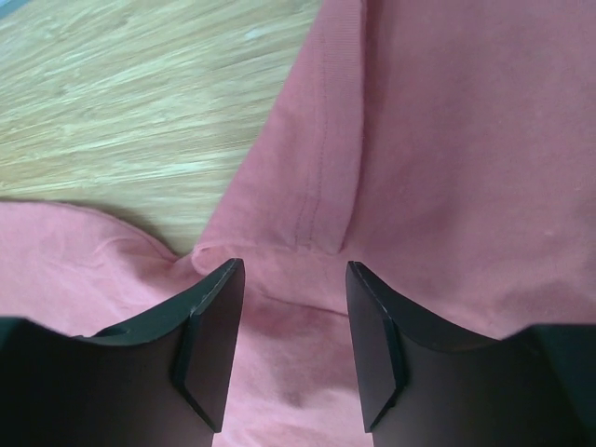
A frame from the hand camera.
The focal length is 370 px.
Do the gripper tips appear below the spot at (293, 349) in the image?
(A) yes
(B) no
B
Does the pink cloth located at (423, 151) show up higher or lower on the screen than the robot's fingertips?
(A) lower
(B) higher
B
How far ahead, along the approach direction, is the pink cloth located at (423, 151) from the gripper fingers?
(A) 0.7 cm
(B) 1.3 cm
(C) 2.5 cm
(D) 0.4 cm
C
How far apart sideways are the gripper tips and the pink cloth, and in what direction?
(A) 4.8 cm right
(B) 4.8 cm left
A
